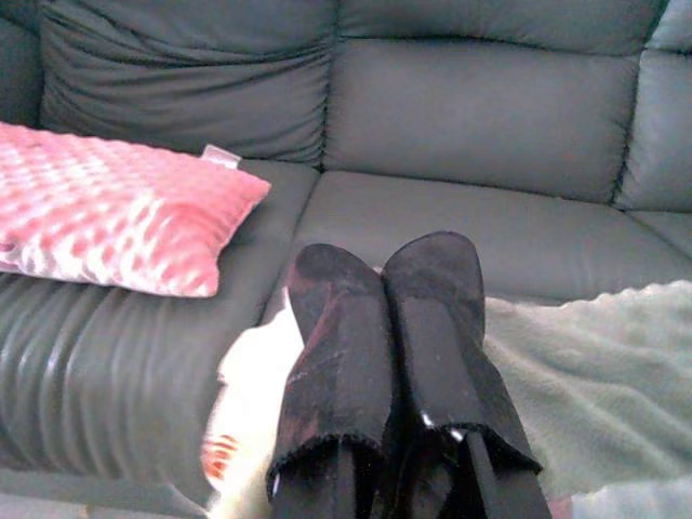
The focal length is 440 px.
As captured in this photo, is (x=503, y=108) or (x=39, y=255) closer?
(x=39, y=255)

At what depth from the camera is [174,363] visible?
1.178 ft

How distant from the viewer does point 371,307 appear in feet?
0.243

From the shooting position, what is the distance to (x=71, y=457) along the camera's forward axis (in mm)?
387

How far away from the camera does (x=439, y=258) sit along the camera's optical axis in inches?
3.86

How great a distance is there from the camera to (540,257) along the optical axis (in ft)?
1.852

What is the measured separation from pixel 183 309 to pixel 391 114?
21.34 inches

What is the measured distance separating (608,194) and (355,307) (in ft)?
2.779

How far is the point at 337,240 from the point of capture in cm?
55.7

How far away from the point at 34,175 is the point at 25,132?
133 mm

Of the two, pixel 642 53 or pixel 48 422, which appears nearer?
pixel 48 422

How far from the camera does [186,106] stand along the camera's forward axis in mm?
723

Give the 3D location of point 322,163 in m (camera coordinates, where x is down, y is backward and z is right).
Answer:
(-0.173, -0.805, -0.051)

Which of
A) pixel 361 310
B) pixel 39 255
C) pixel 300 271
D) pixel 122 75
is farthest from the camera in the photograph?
pixel 122 75

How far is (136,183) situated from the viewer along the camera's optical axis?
399 mm

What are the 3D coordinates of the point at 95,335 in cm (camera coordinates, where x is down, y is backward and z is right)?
(6.4, -36.4, -21.3)

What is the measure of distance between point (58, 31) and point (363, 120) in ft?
1.682

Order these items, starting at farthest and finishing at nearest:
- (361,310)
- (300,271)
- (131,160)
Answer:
(131,160), (300,271), (361,310)

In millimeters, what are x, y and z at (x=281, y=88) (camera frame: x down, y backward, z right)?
(-297, -764, -121)

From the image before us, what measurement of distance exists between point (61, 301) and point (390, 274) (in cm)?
38.5

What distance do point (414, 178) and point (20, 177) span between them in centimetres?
57.1

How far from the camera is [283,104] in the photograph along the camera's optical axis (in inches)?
30.15

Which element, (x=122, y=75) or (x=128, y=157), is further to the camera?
(x=122, y=75)
